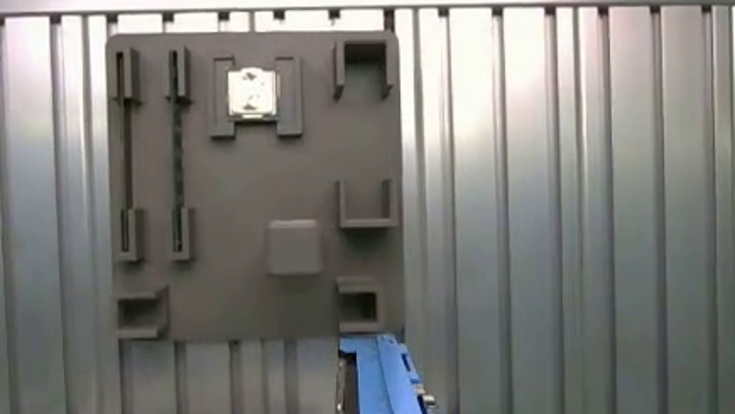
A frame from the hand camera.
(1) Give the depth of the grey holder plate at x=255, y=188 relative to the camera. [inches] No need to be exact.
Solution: approximately 19 inches
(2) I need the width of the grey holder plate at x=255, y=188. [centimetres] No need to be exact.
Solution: approximately 20 centimetres
